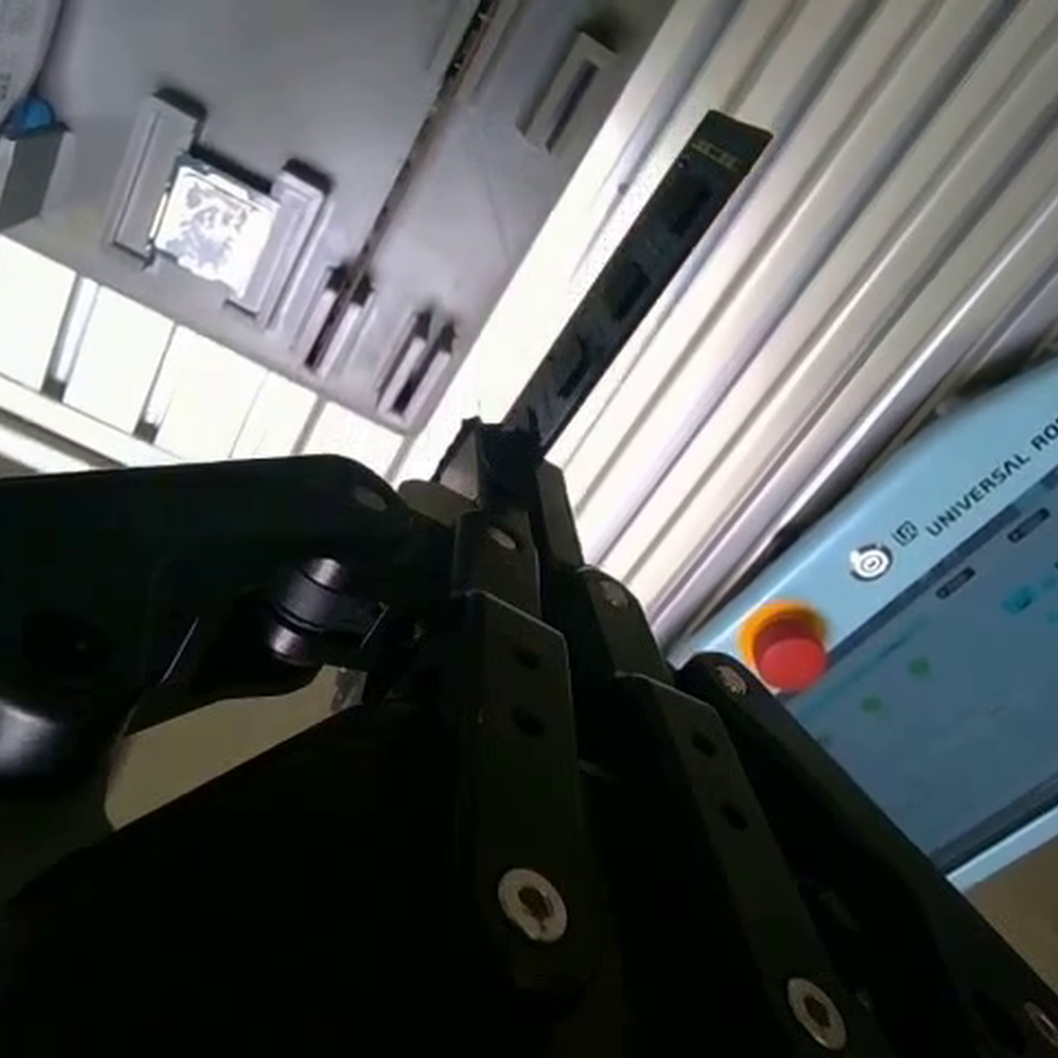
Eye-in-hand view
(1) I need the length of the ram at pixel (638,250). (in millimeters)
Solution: Approximately 59 mm.
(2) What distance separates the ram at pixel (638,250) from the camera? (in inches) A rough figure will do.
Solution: Approximately 6 in.
